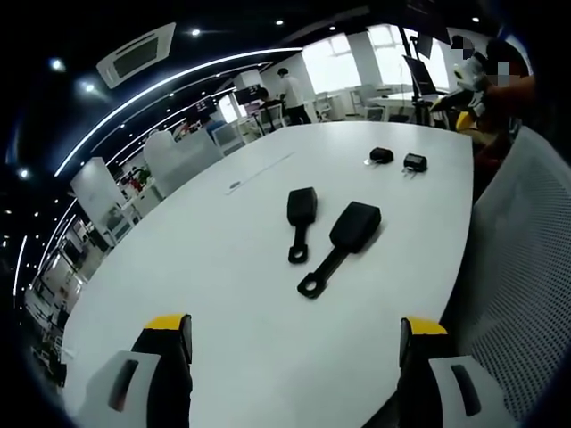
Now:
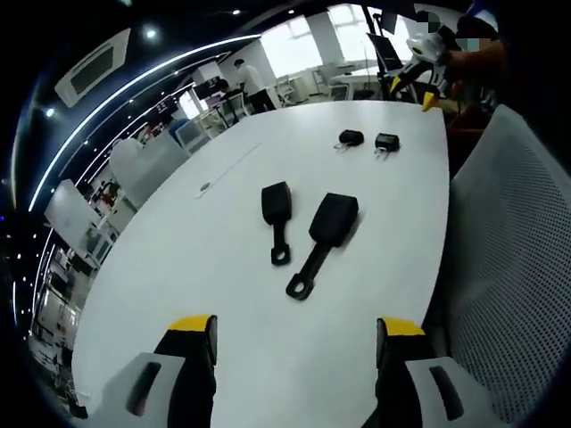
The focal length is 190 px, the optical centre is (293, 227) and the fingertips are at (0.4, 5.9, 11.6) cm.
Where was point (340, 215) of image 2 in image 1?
[361, 223]
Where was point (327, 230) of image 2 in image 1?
[347, 236]
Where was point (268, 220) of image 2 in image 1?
[291, 221]
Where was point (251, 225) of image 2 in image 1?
[273, 225]
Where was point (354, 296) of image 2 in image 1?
[366, 301]
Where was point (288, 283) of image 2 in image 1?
[301, 280]
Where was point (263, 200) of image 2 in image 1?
[289, 202]
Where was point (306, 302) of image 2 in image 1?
[317, 301]
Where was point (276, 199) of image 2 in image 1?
[302, 202]
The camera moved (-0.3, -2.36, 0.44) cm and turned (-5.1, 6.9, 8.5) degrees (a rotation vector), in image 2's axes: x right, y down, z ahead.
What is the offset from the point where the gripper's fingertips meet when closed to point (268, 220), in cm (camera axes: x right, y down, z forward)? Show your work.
Same point in image 1: (291, 221)
Lens distortion: small
Without the rotation = (291, 221) rotated by (5.1, -6.9, -8.5) degrees = (266, 206)
Disparity in y = 206 - 220 = -14 px
Pixels from centre = 206 - 227 = -21 px
Depth = (focal length · move down - pixels from centre · move ahead) / disparity = (190 · (-2.36) - (-21) · 0.44) / (-14) = (-448.4 - (-9.24)) / (-14) = -439.16 / (-14) = 31.4 cm
Right of the camera ≈ -4.3 cm
Down from the camera ≈ -1.1 cm
Offset = (right, down, depth) - fingertips = (-4.3, -1.1, 31.4) - (0.4, 5.9, 11.6) = (-4.7, -7.0, 19.8) cm
Between the fingers? no
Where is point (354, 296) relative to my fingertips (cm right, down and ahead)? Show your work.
Same point in image 1: (366, 301)
Lens distortion: significant, but it mostly cancels in the depth
Without the rotation = (366, 301) rotated by (5.1, -6.9, -8.5) degrees = (347, 271)
Disparity in y = 271 - 296 = -25 px
Pixels from centre = 271 - 227 = 44 px
Depth = (focal length · move down - pixels from centre · move ahead) / disparity = (190 · (-2.36) - 44 · 0.44) / (-25) = (-448.4 - 19.36) / (-25) = -467.76 / (-25) = 18.7 cm
Right of the camera ≈ 6.5 cm
Down from the camera ≈ 7.4 cm
Offset = (right, down, depth) - fingertips = (6.5, 7.4, 18.7) - (0.4, 5.9, 11.6) = (6.1, 1.5, 7.1) cm
Between the fingers? no
